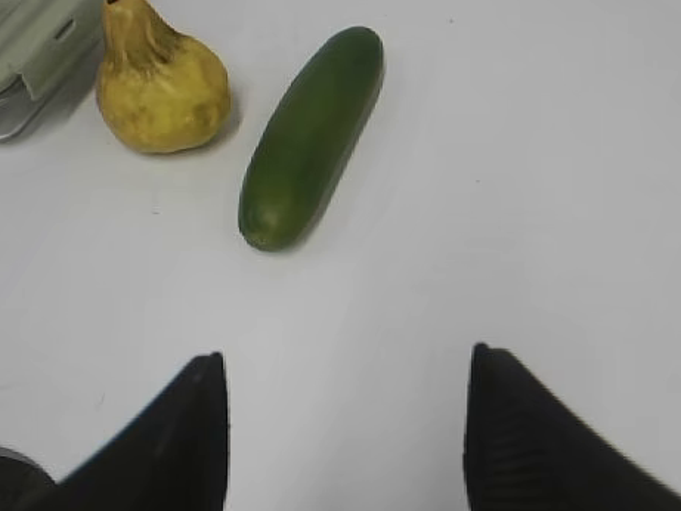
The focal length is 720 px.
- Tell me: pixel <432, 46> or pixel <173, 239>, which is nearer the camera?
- pixel <173, 239>
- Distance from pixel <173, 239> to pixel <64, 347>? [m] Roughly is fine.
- 0.08 metres
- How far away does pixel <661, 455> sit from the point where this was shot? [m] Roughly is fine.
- 0.35 metres
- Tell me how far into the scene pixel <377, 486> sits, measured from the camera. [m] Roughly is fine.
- 0.33 metres
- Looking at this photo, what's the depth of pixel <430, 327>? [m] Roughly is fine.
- 0.38 metres
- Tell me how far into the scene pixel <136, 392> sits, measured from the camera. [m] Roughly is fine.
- 0.35 metres
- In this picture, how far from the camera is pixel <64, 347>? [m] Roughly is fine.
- 0.36 metres
